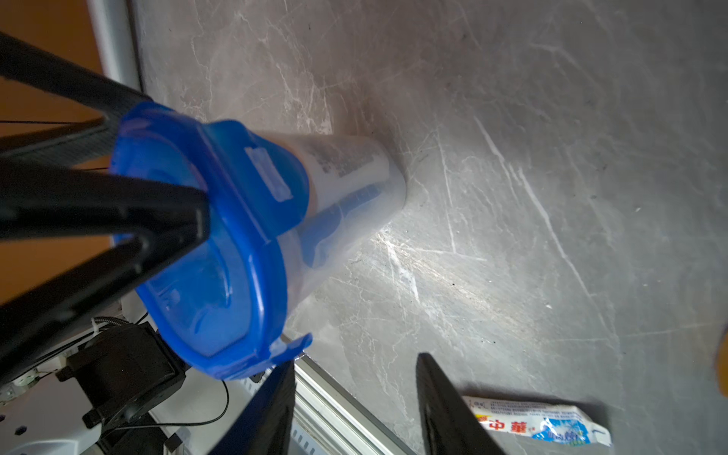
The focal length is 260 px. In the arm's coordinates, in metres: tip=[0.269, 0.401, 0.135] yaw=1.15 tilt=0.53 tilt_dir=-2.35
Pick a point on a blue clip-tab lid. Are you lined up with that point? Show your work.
Blue clip-tab lid: pixel (173, 155)
Going straight down, the gripper lands at: (431, 252)
Gap right in the image ≈ -0.042 m
Gap up in the image ≈ 0.071 m
Image right, in the arm's axes = (cos(yaw), sin(yaw)) = (cos(1.15), sin(1.15)) = (0.408, 0.913)
Image up, in the arm's axes = (-sin(yaw), cos(yaw)) = (-0.913, 0.408)
Move = gap right × image right + gap up × image up = -0.042 × (0.408, 0.913) + 0.071 × (-0.913, 0.408) = (-0.082, -0.009) m
New position = tip + move = (0.269, 0.401) + (-0.082, -0.009) = (0.187, 0.392) m
Length of the move = √((-0.082)² + (-0.009)²) = 0.082 m
Lined up (within 0.02 m)? 0.082 ≥ 0.02, so no
